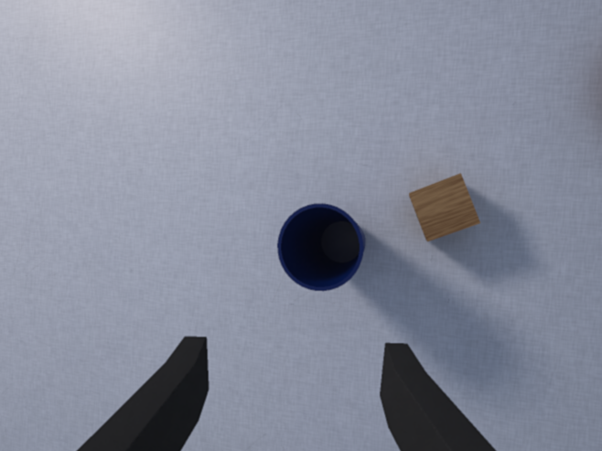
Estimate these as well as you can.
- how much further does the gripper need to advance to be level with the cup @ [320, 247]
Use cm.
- about 27.8 cm
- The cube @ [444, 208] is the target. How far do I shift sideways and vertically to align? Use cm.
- right: 12.3 cm; up: 0.5 cm
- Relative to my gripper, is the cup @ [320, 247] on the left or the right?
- right
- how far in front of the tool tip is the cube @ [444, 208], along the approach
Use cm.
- about 22.7 cm
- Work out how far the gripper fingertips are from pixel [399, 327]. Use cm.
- about 29.2 cm
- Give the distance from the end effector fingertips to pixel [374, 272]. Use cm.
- about 28.6 cm
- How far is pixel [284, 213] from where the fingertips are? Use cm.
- about 30.6 cm
